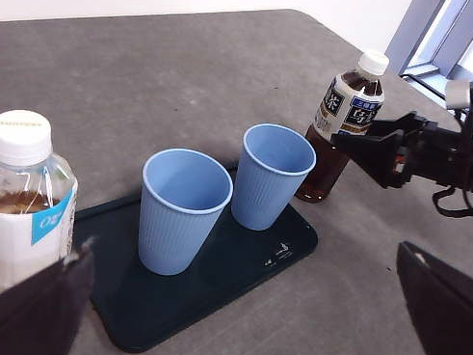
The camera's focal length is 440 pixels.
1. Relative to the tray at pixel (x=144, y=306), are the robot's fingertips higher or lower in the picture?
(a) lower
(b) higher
(b)
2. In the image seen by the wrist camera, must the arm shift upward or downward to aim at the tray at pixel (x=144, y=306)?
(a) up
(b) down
(b)
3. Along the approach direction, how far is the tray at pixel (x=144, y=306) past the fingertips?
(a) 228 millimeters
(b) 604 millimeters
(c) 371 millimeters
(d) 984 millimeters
(a)
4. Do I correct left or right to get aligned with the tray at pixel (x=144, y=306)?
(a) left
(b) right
(a)
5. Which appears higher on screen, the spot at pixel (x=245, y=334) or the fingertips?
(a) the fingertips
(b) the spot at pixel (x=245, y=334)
(a)
